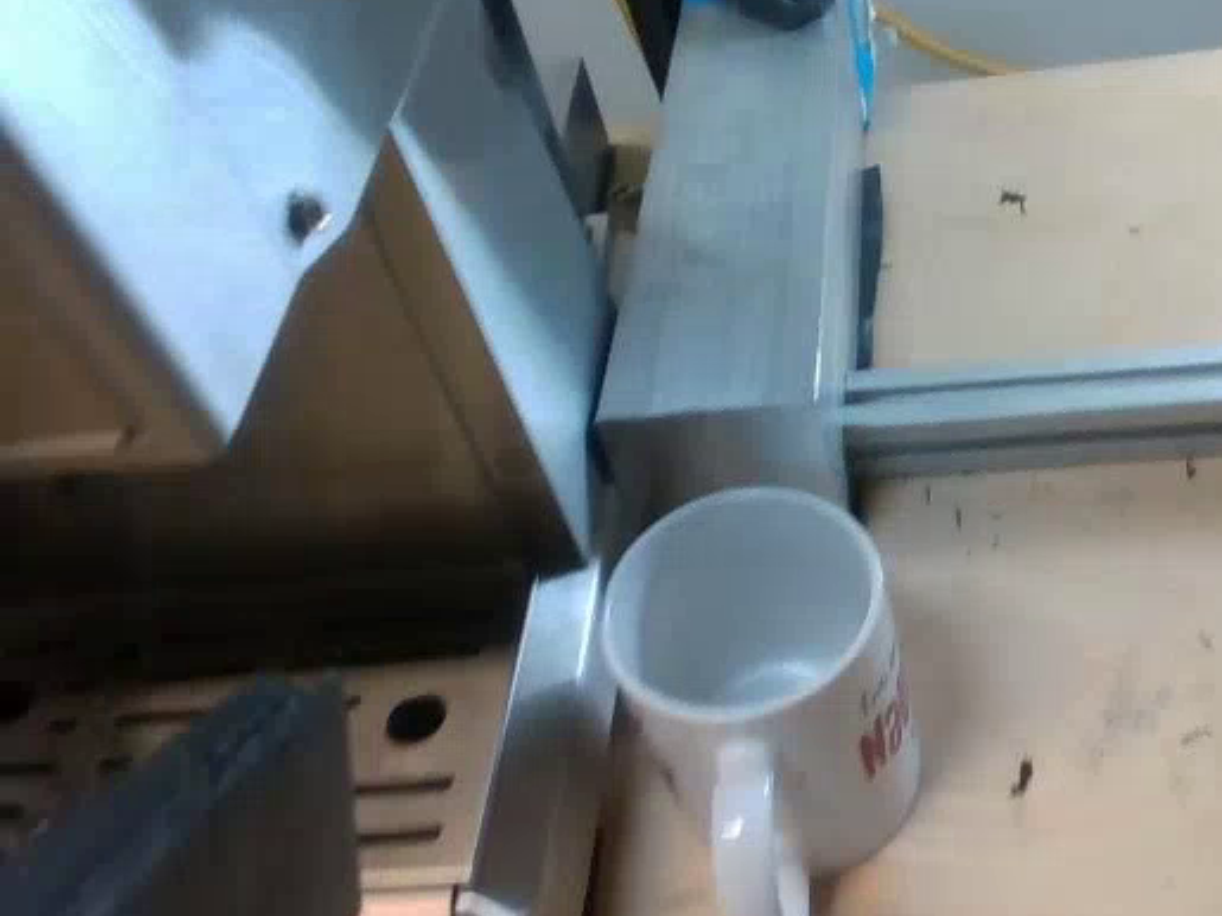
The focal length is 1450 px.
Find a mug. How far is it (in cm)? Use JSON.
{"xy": [831, 748], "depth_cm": 39.8}
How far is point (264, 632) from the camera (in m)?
0.480
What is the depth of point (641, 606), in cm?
42.5
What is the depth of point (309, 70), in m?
0.321
